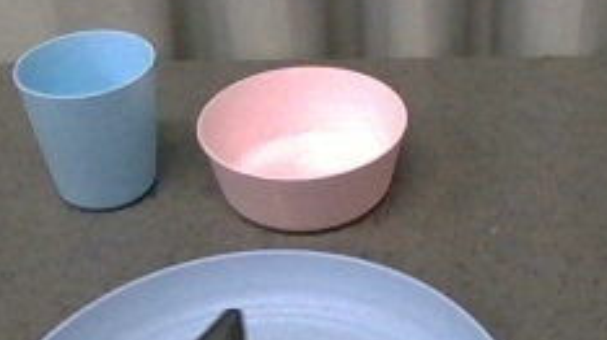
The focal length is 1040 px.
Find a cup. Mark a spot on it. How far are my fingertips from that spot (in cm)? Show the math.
Where the fingertips would meet: pixel (473, 335), depth ≈ 10.0 cm
Cup: pixel (89, 141), depth ≈ 56.0 cm
Ahead = object depth - fingertip depth = 56.0 - 10.0 = 46.0 cm
Right of the fingertips ≈ -17.2 cm
Down from the fingertips ≈ -0.2 cm
Straight-line distance = sqrt(ahead^2 + right^2 + down^2) = sqrt(46.0^2 + (-17.2)^2 + (-0.2)^2) = 49.1 cm
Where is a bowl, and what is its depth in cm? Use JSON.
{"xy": [302, 141], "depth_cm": 64.1}
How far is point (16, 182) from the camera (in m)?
0.616
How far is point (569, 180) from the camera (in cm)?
61.1
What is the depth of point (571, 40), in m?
0.754
